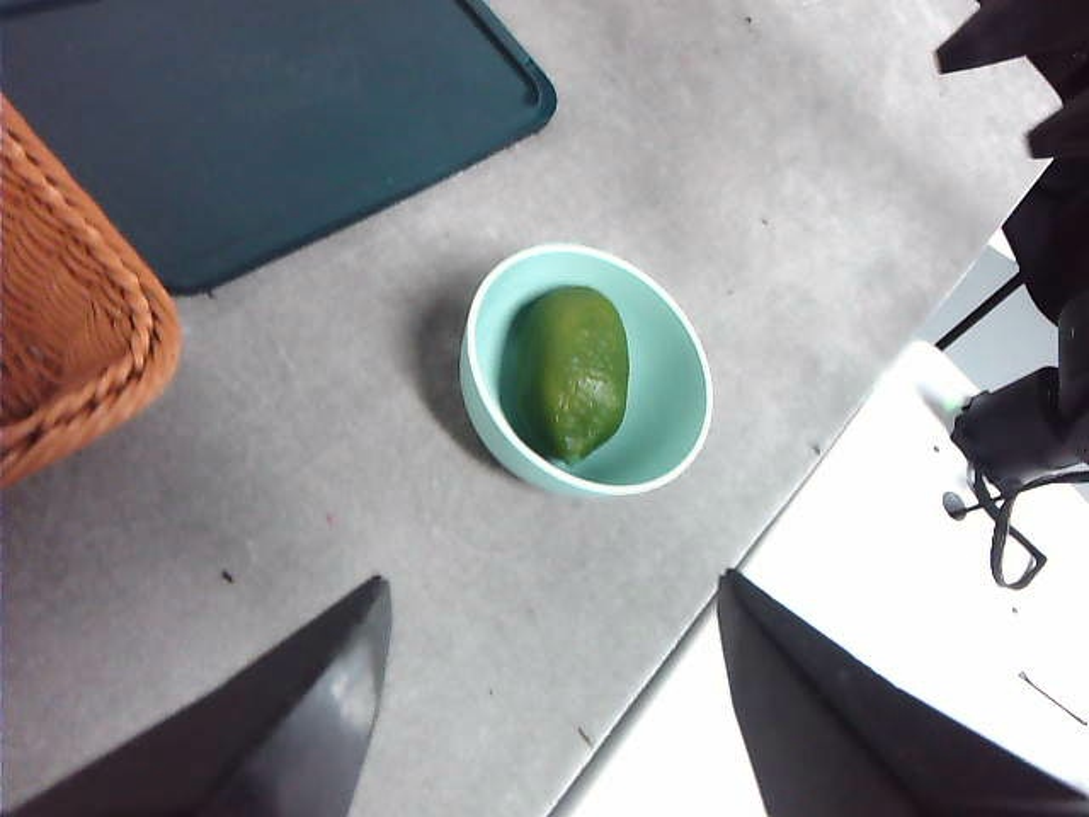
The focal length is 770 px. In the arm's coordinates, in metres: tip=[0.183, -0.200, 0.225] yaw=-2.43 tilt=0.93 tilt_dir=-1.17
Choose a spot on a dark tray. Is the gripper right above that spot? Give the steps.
Dark tray: pixel (235, 128)
Where the gripper would land: (354, 741)
Offset right in the picture ≈ -0.091 m
Offset up in the picture ≈ 0.265 m
Picture right, in the arm's axes = (cos(yaw), sin(yaw)) = (cos(-2.43), sin(-2.43)) = (-0.757, -0.653)
Picture up, in the arm's axes = (-sin(yaw), cos(yaw)) = (0.653, -0.757)
Move = offset right · picture right + offset up · picture up = -0.091 · (-0.757, -0.653) + 0.265 · (0.653, -0.757) = (0.242, -0.141) m
Target = tip + move = (0.183, -0.200) + (0.242, -0.141) = (0.425, -0.341) m
Length of the move = √(0.242² + (-0.141)²) = 0.280 m
Lined up (within 0.02 m)? 0.280 ≥ 0.02, so no
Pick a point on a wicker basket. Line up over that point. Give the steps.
Wicker basket: pixel (89, 322)
Where the gripper would land: (354, 741)
Offset right in the picture ≈ -0.114 m
Offset up in the picture ≈ 0.125 m
Picture right, in the arm's axes = (cos(yaw), sin(yaw)) = (cos(-2.43), sin(-2.43)) = (-0.757, -0.653)
Picture up, in the arm's axes = (-sin(yaw), cos(yaw)) = (0.653, -0.757)
Move = offset right · picture right + offset up · picture up = -0.114 · (-0.757, -0.653) + 0.125 · (0.653, -0.757) = (0.168, -0.020) m
Target = tip + move = (0.183, -0.200) + (0.168, -0.020) = (0.351, -0.220) m
Length of the move = √(0.168² + (-0.020)²) = 0.169 m
Already lined up (within 0.02 m)? 0.169 ≥ 0.02, so no
